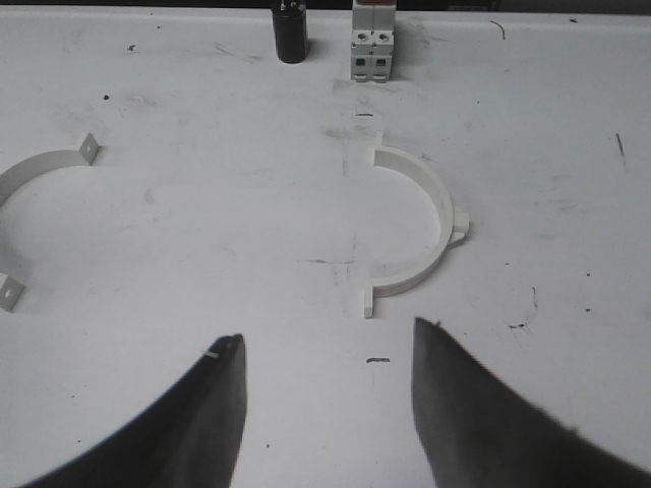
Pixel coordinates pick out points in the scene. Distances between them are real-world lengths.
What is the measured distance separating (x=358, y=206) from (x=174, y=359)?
6.88 inches

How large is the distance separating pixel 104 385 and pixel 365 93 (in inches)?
12.35

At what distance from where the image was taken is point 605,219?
379mm

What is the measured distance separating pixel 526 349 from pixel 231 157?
0.27m

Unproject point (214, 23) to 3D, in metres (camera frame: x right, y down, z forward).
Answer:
(-0.108, -0.208, 0.503)

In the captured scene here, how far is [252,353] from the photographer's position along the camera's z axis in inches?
13.35

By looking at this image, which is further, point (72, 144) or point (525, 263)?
point (72, 144)

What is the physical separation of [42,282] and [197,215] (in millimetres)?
121

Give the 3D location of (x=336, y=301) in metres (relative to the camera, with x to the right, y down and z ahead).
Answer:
(0.010, 0.049, 0.356)

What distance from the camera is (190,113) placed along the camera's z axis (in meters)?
0.45

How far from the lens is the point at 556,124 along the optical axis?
0.42m

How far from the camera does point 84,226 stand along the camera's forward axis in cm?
39.4

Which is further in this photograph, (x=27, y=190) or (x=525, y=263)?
(x=27, y=190)

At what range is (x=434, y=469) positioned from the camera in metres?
0.10

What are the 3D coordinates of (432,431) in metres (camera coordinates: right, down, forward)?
(0.022, 0.040, 0.100)

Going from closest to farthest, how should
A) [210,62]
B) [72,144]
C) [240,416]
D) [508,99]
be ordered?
1. [240,416]
2. [72,144]
3. [508,99]
4. [210,62]

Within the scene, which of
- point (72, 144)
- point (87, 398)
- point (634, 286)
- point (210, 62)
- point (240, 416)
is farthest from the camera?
point (210, 62)

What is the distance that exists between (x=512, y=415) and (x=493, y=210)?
33.0 cm

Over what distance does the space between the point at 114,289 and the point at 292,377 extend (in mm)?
147

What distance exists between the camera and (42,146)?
1.427 ft

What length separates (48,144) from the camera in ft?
1.43

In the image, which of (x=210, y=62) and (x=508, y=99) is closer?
(x=508, y=99)

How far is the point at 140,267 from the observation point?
1.228 feet
